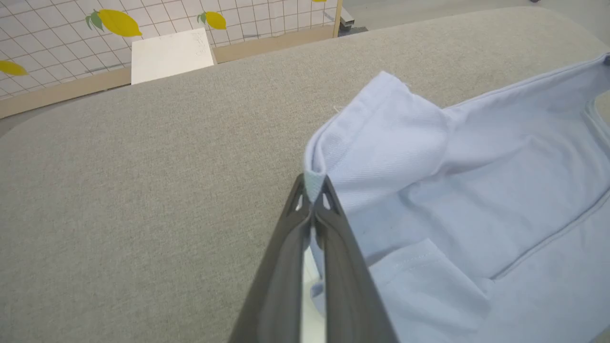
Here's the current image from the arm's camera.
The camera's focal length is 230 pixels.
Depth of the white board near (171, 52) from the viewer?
0.659 m.

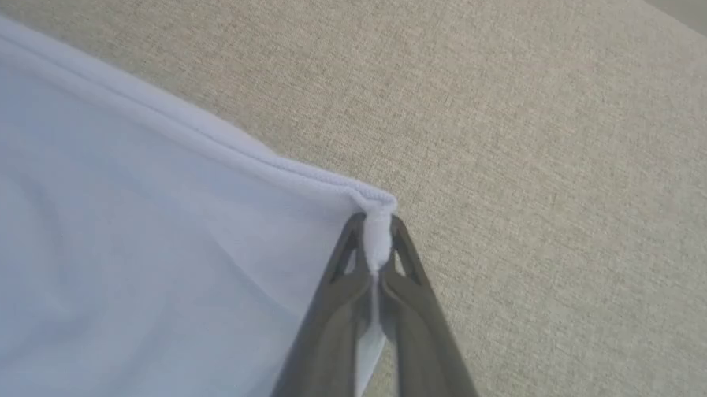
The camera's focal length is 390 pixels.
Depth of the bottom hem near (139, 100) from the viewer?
0.156 m.

